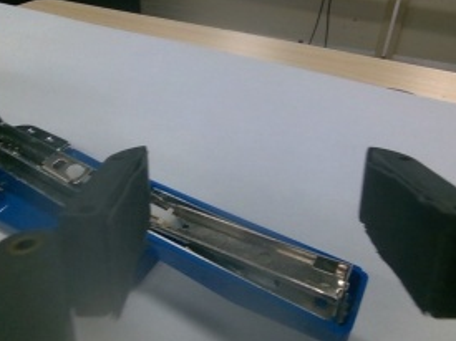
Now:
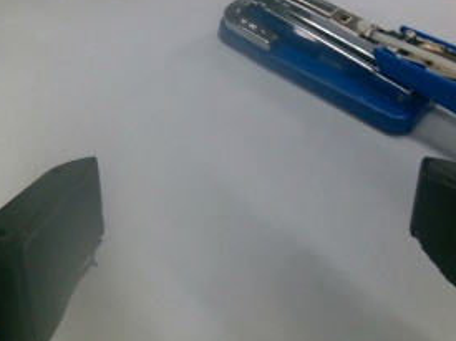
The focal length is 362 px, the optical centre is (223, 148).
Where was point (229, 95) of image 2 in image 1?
out of view
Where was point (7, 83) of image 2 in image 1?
out of view
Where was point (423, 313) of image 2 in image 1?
out of view
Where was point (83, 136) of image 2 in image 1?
out of view
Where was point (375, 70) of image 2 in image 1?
hidden
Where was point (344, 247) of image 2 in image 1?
out of view
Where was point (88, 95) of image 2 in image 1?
out of view
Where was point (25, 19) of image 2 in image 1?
out of view
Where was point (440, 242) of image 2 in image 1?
on the gripper
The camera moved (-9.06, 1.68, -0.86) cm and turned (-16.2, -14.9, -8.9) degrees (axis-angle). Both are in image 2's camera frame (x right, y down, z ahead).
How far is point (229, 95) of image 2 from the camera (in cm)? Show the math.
Match in image 1: out of view, so can't triangulate
Estimated depth ≈ 20.4 cm
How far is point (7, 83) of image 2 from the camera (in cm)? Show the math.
Match in image 1: out of view, so can't triangulate
Estimated depth ≈ 23.1 cm
